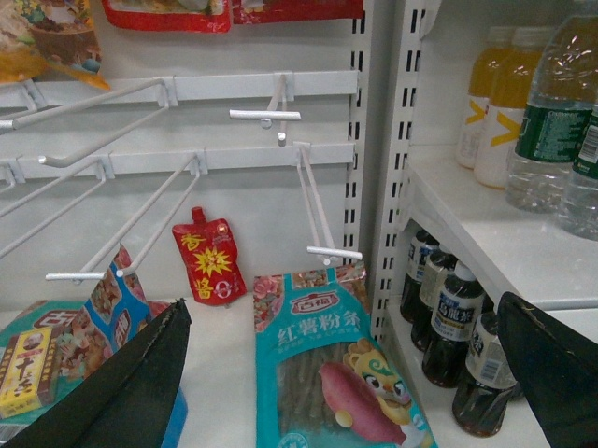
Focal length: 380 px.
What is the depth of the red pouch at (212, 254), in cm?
63.3
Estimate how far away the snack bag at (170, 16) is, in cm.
42.9
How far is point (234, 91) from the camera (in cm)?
48.5
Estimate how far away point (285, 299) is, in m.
0.626
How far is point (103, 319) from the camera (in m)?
0.346
